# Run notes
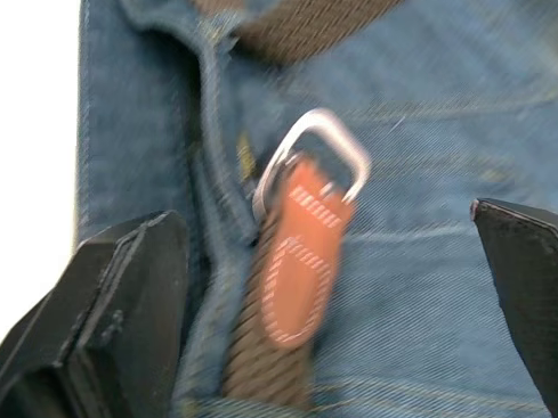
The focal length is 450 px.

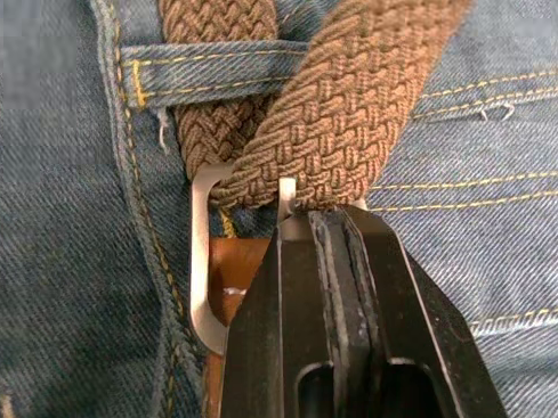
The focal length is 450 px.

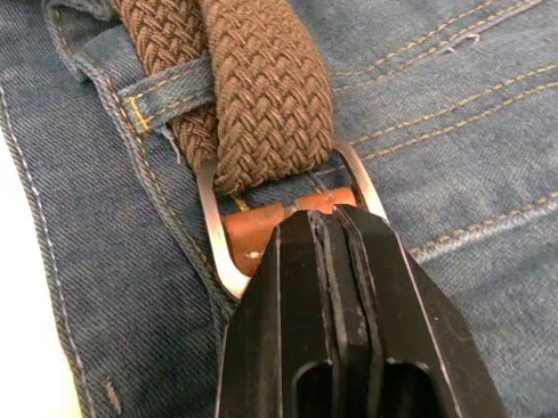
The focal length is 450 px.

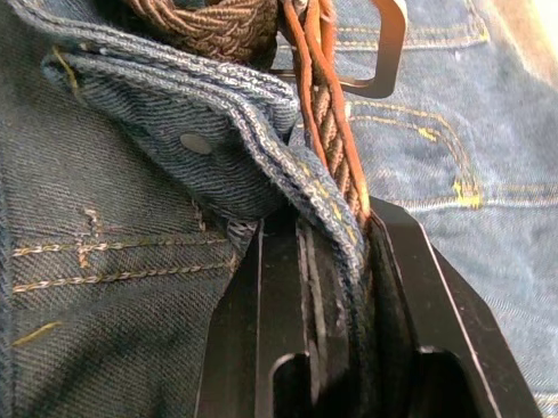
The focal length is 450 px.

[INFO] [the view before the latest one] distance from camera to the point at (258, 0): 11 cm
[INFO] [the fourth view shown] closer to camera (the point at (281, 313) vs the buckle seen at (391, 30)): the point at (281, 313)
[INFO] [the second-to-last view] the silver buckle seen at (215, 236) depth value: 10 cm
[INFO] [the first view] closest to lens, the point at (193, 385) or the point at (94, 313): the point at (94, 313)
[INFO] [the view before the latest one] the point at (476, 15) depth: 15 cm
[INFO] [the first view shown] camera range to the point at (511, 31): 31 cm
